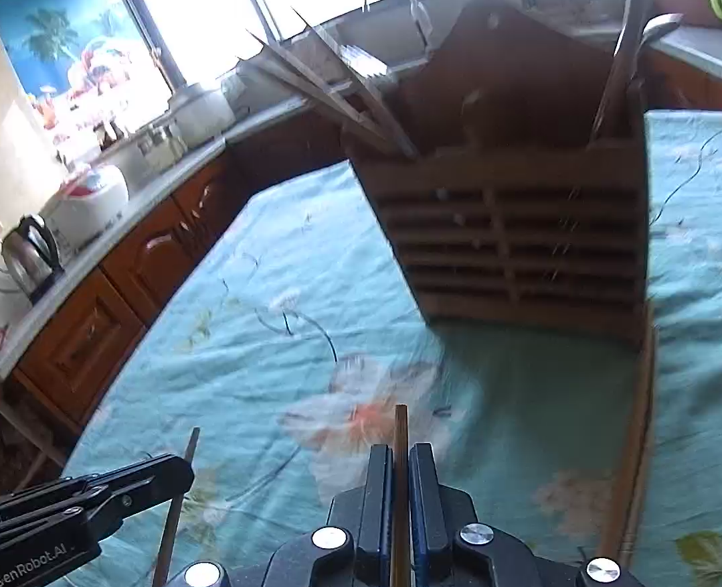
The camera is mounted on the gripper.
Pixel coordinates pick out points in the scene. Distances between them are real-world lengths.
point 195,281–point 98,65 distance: 78 inches
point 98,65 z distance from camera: 62 inches
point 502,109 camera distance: 7 inches
